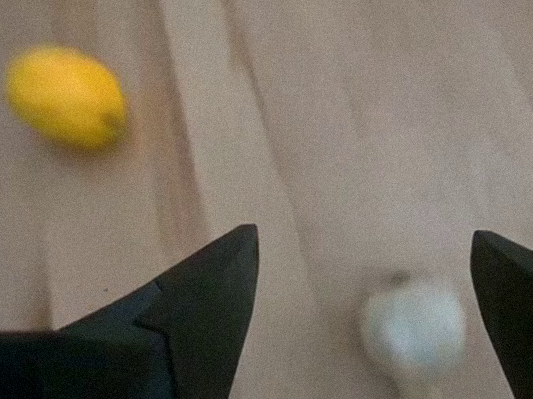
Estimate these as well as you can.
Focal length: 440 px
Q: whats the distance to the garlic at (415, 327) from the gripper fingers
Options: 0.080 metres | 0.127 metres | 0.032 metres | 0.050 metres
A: 0.080 metres
